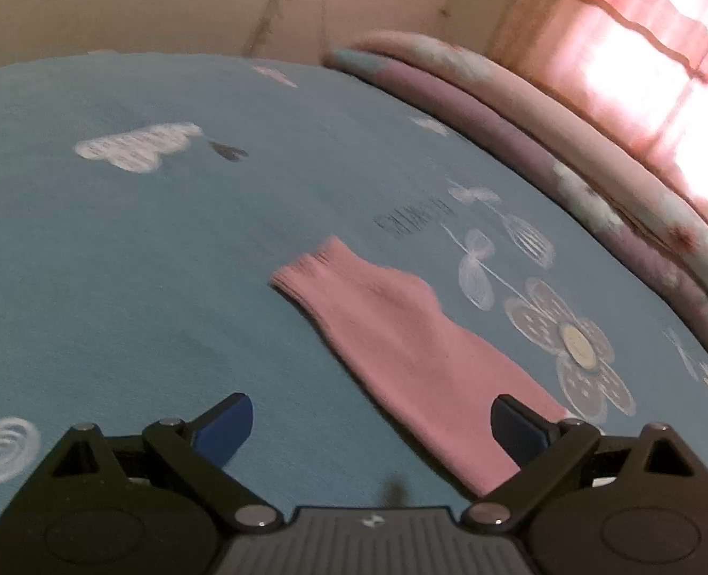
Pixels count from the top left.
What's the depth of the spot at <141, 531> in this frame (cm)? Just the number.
5.1
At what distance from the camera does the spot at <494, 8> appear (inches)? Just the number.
71.1
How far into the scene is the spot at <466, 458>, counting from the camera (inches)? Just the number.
7.7
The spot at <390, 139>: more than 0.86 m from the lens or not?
No.
